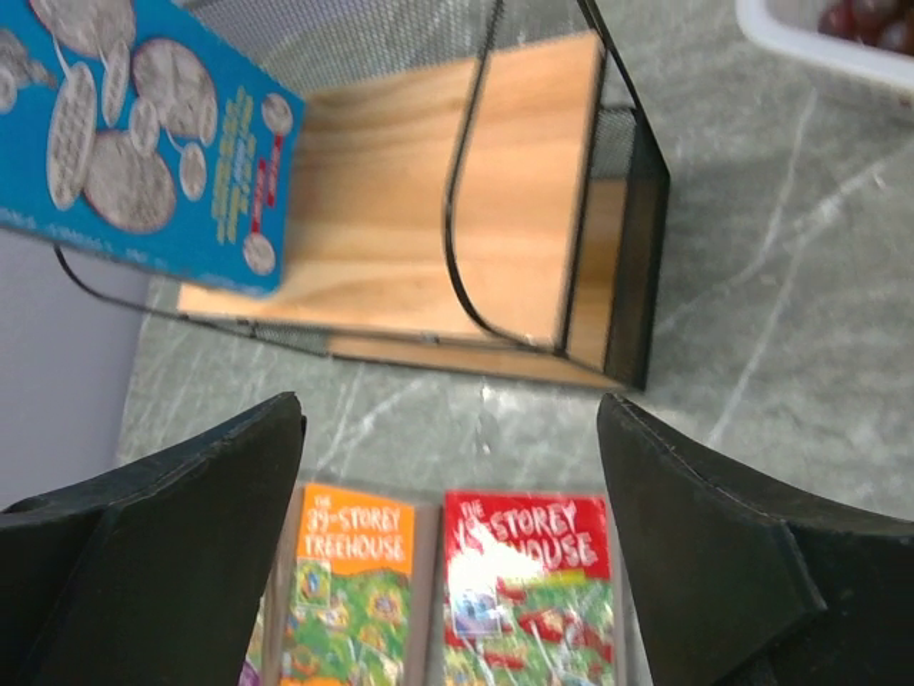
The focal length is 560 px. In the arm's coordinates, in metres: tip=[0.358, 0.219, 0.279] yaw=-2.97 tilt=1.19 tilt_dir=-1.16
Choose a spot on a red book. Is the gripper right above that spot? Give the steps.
Red book: pixel (529, 560)
Going straight down, the gripper lands at: (668, 453)
Gap right in the image ~ -0.094 m
Gap up in the image ~ -0.071 m
Image right, in the arm's axes = (cos(yaw), sin(yaw)) = (cos(-2.97), sin(-2.97)) = (-0.985, -0.171)
Image up, in the arm's axes = (-sin(yaw), cos(yaw)) = (0.171, -0.985)
Move = gap right * image right + gap up * image up = -0.094 * (-0.985, -0.171) + (-0.071) * (0.171, -0.985) = (0.080, 0.086) m
Target = tip + move = (0.358, 0.219) + (0.080, 0.086) = (0.438, 0.305) m
Distance to move = sqrt(0.080**2 + 0.086**2) = 0.117 m
Lined up (within 0.02 m)? 0.117 >= 0.02, so no
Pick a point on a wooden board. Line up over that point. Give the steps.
Wooden board: pixel (366, 210)
Going straight down, the gripper lands at: (668, 453)
Gap right in the image ~ -0.118 m
Gap up in the image ~ 0.130 m
Image right, in the arm's axes = (cos(yaw), sin(yaw)) = (cos(-2.97), sin(-2.97)) = (-0.985, -0.171)
Image up, in the arm's axes = (-sin(yaw), cos(yaw)) = (0.171, -0.985)
Move = gap right * image right + gap up * image up = -0.118 * (-0.985, -0.171) + 0.130 * (0.171, -0.985) = (0.138, -0.108) m
Target = tip + move = (0.358, 0.219) + (0.138, -0.108) = (0.496, 0.111) m
Distance to move = sqrt(0.138**2 + (-0.108)**2) = 0.175 m
Lined up already (within 0.02 m)? 0.175 >= 0.02, so no
